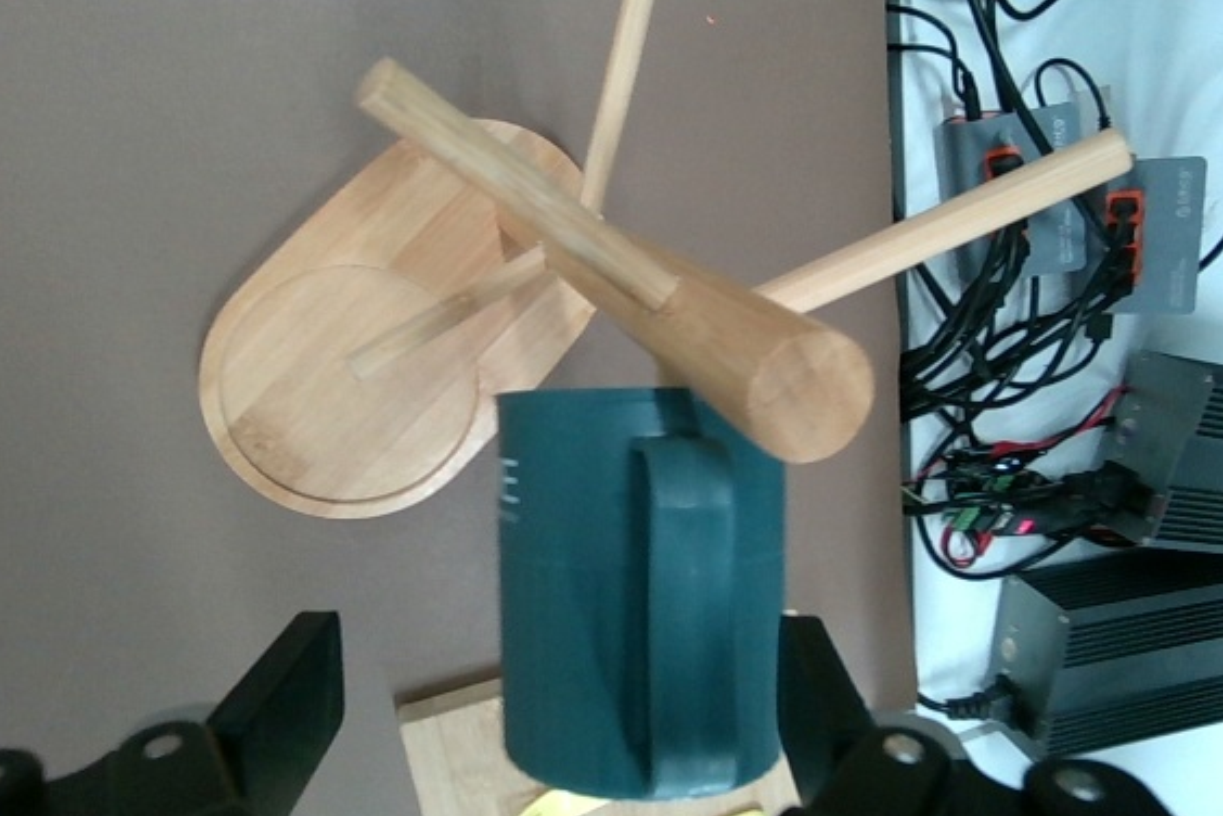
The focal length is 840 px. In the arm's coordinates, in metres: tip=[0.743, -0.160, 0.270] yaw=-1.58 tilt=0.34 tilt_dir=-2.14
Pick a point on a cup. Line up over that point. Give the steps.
Cup: pixel (636, 617)
Where the gripper would land: (516, 563)
Gap right in the image ≈ 0.022 m
Gap up in the image ≈ -0.003 m
Image right, in the arm's axes = (cos(yaw), sin(yaw)) = (cos(-1.58), sin(-1.58)) = (-0.009, -1.000)
Image up, in the arm's axes = (-sin(yaw), cos(yaw)) = (1.000, -0.009)
Move = gap right · image right + gap up · image up = 0.022 · (-0.009, -1.000) + (-0.003) · (1.000, -0.009) = (-0.003, -0.022) m
New position = tip + move = (0.743, -0.160) + (-0.003, -0.022) = (0.740, -0.182) m
Length of the move = √((-0.003)² + (-0.022)²) = 0.022 m
Lined up before moving (within 0.02 m)? 0.022 ≥ 0.02, so no
